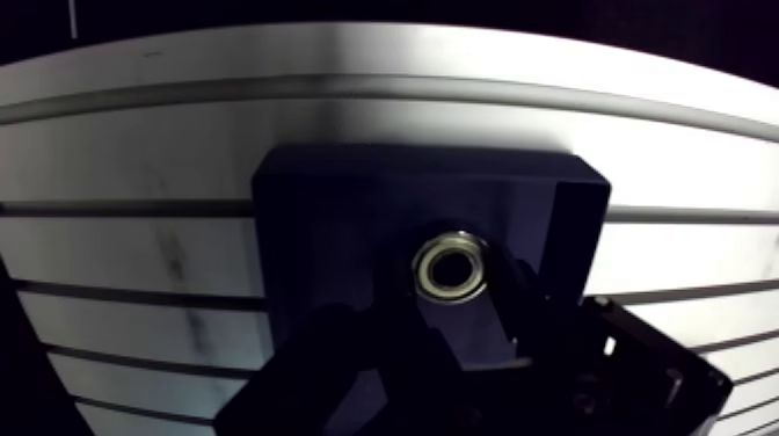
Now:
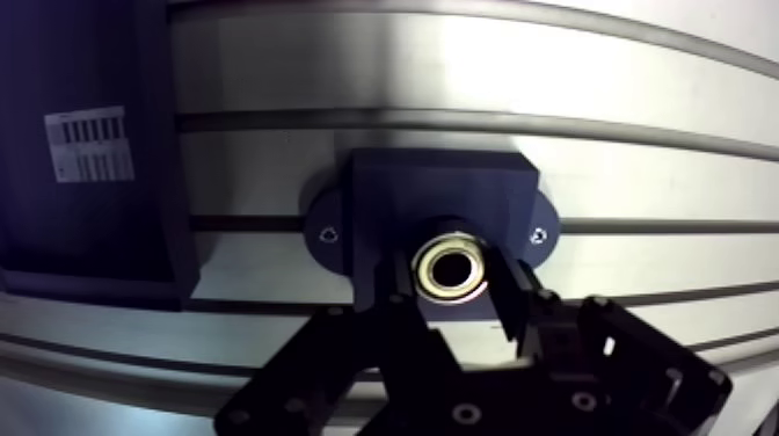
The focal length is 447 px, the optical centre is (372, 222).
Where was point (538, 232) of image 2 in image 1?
hidden
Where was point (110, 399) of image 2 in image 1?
out of view
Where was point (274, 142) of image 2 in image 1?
hidden
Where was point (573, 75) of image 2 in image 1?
[747, 317]
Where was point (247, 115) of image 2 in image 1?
hidden
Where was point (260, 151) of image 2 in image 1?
hidden
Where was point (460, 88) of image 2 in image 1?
[693, 336]
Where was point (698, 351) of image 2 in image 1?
[754, 431]
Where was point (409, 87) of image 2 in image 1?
hidden
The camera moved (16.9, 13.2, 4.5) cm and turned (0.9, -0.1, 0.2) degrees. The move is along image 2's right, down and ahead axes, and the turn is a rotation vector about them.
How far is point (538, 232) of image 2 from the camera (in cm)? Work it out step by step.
In image 1: hidden, so can't triangulate
Depth ≈ 20.0 cm
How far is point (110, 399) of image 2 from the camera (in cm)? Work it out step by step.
In image 1: out of view, so can't triangulate
Depth ≈ 25.2 cm
